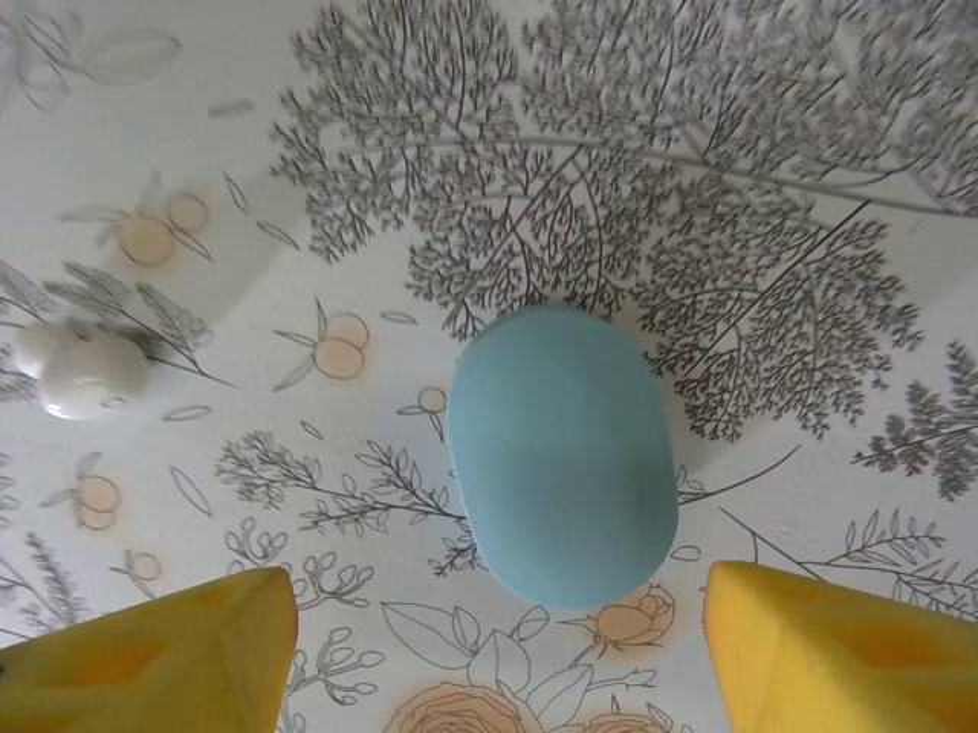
* **depth at the white bud near (x=81, y=367):** 119 mm.
* **length (the closed pale teal charging case near (x=563, y=454)):** 60 mm.
* **camera depth of the closed pale teal charging case near (x=563, y=454):** 110 mm.
* **the closed pale teal charging case near (x=563, y=454) width:** 40 mm.
